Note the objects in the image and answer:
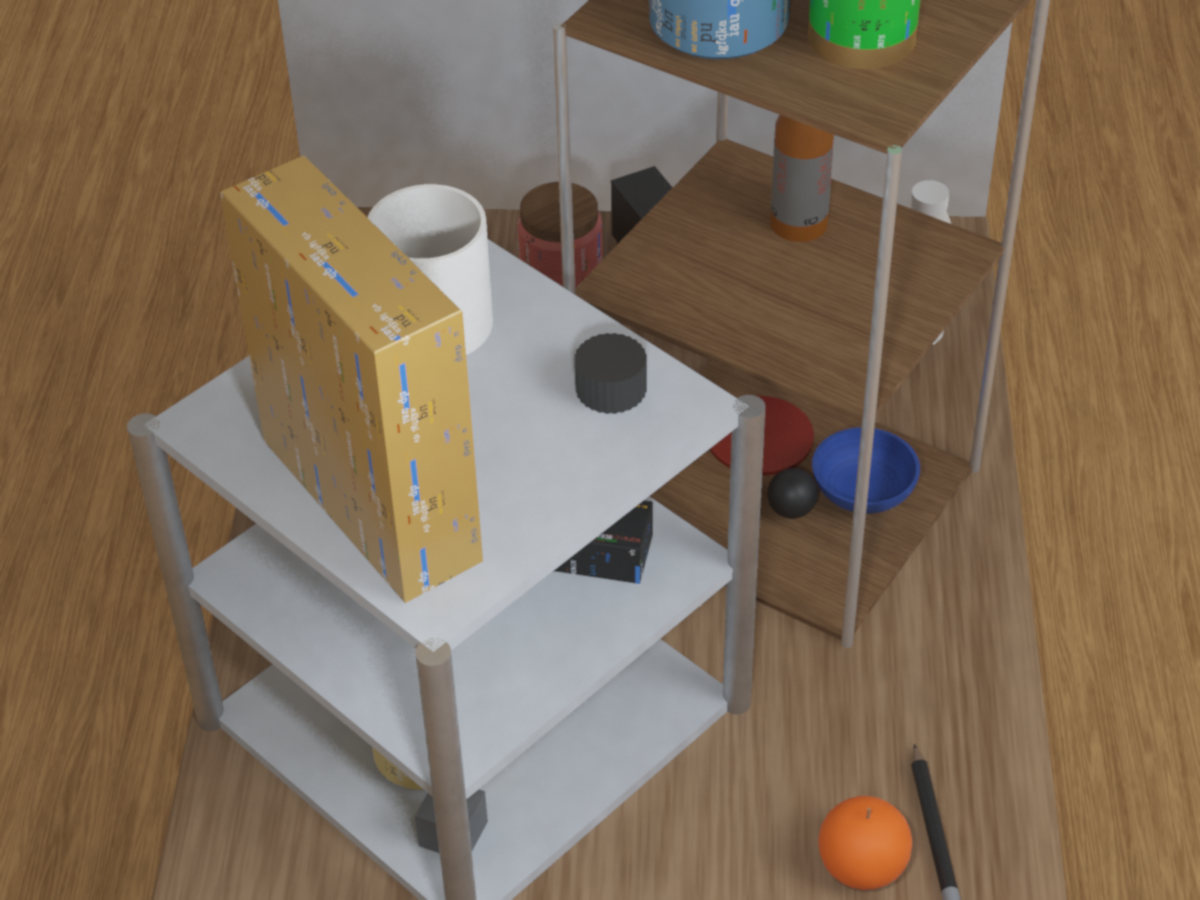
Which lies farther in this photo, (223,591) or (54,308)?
(54,308)

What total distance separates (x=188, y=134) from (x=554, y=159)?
1.39 m

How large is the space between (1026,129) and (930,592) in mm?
373

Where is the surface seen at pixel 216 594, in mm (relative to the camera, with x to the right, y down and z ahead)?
(-261, 98, 1534)

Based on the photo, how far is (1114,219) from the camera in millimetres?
3190

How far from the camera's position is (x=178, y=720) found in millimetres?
2600

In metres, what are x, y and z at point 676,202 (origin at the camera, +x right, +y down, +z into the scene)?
(0.058, -0.186, 1.693)

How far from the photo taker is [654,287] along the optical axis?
64.04 inches

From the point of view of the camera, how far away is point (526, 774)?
5.273 ft

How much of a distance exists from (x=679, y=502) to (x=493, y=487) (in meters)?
0.42

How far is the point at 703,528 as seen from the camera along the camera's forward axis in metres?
1.78

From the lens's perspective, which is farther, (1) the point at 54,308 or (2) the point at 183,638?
(1) the point at 54,308

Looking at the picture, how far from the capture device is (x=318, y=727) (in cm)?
164.0

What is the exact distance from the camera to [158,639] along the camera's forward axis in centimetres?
268.4

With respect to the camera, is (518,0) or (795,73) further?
(518,0)

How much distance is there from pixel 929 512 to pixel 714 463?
177 mm

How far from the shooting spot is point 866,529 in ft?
5.81
